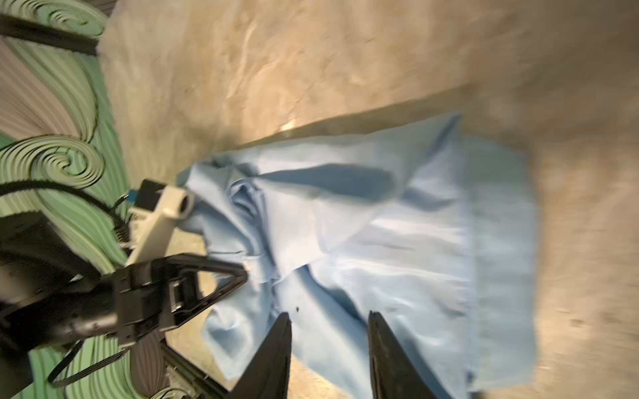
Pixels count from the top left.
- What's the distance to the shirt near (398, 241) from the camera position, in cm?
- 16.5 centimeters or so.
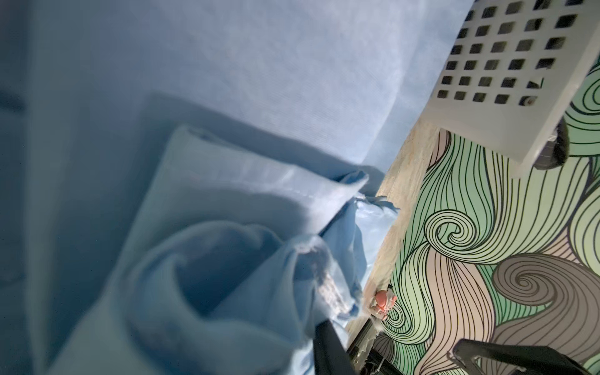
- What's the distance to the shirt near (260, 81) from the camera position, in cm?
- 5.9 centimeters or so.
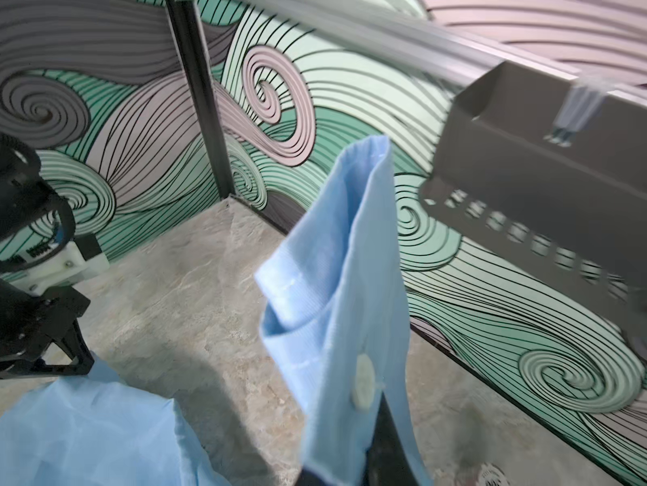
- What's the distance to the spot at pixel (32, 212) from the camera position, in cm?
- 26.1 centimeters or so.
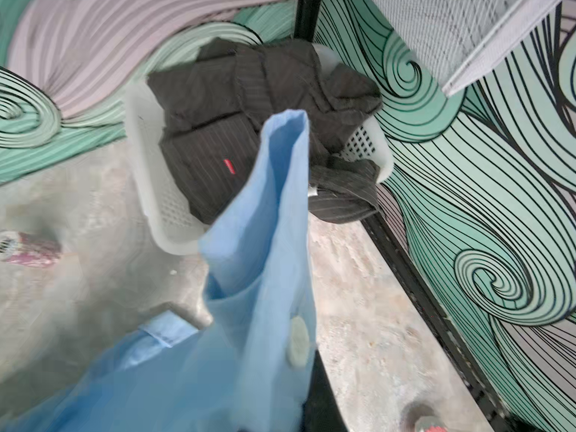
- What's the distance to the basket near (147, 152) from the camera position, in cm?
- 34.7 centimeters or so.
